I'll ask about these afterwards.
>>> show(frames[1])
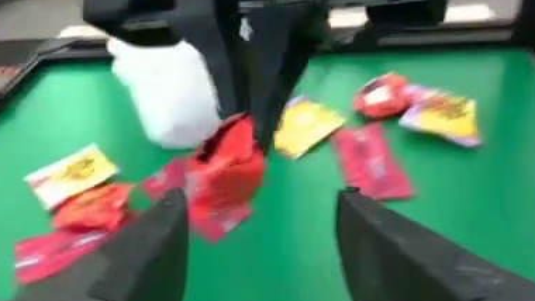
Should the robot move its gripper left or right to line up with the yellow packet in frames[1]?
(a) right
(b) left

b

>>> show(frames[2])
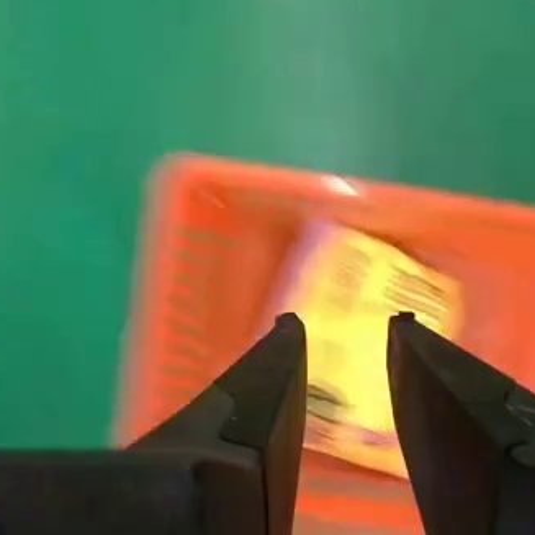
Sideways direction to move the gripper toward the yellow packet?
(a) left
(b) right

b

